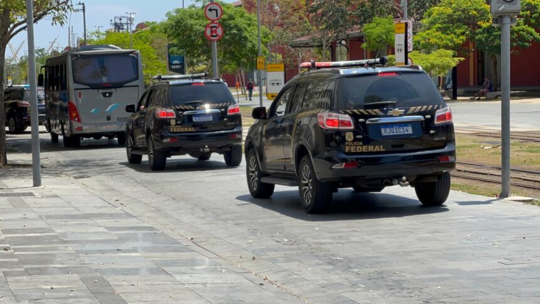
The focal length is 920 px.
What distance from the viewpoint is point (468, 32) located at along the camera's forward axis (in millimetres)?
50562

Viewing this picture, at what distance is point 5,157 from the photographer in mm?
19859

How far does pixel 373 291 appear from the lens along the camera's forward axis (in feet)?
23.6

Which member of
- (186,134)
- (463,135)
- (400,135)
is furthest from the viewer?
(463,135)

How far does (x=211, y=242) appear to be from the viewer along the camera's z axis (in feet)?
32.6

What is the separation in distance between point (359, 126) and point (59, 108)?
1956 cm

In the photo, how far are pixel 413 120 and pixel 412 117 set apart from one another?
0.15ft

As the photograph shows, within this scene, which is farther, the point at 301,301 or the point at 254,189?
the point at 254,189

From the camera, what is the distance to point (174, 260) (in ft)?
28.5

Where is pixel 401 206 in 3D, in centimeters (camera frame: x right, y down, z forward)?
(174, 72, 1219)

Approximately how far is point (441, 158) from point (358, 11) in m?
50.4

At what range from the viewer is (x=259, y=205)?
12.9 m

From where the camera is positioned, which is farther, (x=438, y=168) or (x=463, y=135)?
(x=463, y=135)

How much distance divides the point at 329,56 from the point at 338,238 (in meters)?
69.4

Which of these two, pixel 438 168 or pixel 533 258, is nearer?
pixel 533 258

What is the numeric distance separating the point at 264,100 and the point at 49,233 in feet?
178

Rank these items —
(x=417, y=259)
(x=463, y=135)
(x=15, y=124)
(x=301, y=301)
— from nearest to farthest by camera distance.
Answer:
1. (x=301, y=301)
2. (x=417, y=259)
3. (x=463, y=135)
4. (x=15, y=124)

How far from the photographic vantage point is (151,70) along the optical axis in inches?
2677

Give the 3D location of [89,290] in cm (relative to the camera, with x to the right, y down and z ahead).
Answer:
(-141, 108, 723)

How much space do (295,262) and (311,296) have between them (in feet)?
4.63

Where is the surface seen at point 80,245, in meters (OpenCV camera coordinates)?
(-1.97, 0.97, 9.56)

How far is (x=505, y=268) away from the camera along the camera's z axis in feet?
25.7

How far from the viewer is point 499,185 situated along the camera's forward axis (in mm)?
14266
